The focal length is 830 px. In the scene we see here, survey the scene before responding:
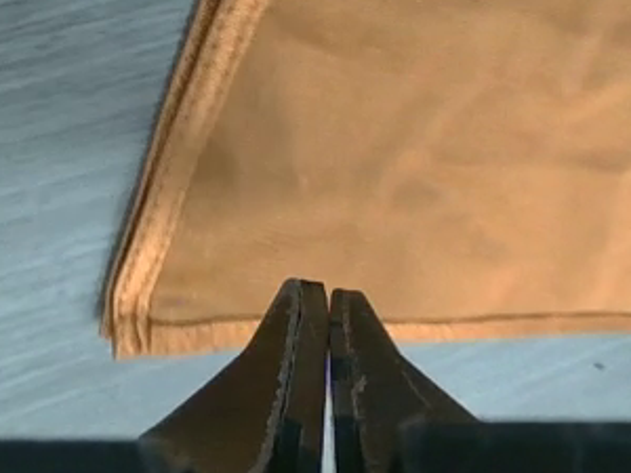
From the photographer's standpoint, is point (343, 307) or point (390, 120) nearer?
point (343, 307)

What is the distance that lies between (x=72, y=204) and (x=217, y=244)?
34mm

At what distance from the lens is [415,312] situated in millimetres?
227

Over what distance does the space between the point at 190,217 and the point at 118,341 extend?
0.037 meters

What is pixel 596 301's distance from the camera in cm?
26.1

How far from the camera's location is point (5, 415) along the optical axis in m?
0.195

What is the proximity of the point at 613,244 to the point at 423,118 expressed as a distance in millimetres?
95

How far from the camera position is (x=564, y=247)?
0.762 feet

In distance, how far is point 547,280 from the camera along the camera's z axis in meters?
0.241

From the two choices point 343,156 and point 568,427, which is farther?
point 343,156

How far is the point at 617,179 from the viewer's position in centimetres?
22.0

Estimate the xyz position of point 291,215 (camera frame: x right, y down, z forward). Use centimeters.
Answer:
(-0.5, -0.5, 18.3)

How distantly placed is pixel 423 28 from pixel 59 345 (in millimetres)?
104

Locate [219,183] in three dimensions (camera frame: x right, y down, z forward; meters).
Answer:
(-0.019, -0.011, 0.169)

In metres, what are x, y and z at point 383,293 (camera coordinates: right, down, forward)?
(0.018, 0.015, 0.216)

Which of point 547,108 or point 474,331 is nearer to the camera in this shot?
point 547,108

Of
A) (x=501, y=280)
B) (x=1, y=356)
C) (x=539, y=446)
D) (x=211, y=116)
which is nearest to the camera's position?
(x=539, y=446)

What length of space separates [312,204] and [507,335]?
99 mm

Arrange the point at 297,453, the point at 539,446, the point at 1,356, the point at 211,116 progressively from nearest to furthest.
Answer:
the point at 539,446 → the point at 297,453 → the point at 211,116 → the point at 1,356

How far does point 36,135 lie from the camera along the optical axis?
0.479 ft

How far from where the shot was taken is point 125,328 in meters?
0.187

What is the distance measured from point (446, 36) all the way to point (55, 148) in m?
0.078

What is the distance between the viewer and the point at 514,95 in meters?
0.182
